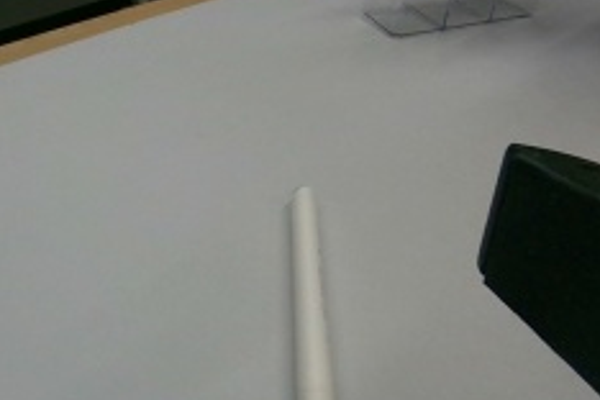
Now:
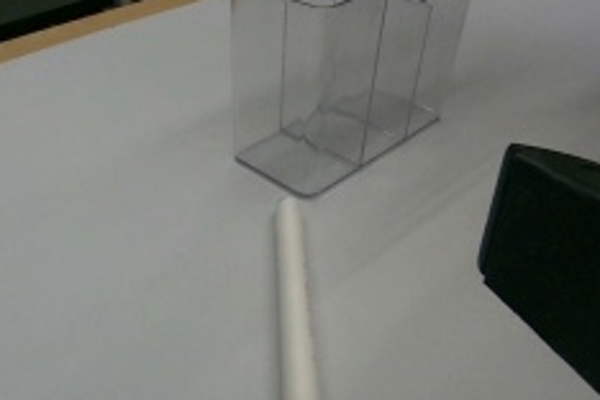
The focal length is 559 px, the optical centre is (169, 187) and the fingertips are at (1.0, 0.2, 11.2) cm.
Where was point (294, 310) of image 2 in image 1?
[309, 293]
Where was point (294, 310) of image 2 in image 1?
[309, 293]
